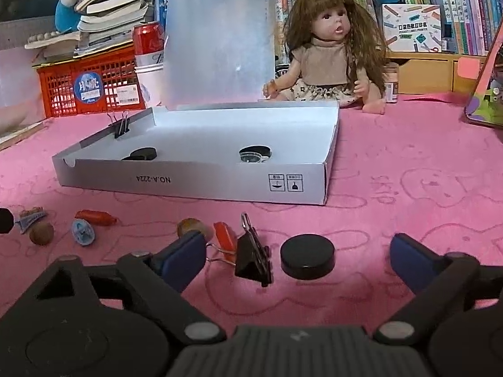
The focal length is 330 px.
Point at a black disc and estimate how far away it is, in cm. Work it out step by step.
Position in the image: (308, 254)
Edge pixels: (280, 257), (334, 257)
Apparent size = 334 - 280 = 54 px
True size ≈ 3.2 cm
Distance from the camera = focal length × true size / apparent size = 330 × 3.2 / 54 = 19.6 cm
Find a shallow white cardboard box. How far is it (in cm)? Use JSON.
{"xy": [198, 143], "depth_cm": 41.5}
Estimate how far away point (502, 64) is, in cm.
40.8
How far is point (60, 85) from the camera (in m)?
0.700
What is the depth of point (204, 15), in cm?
61.4
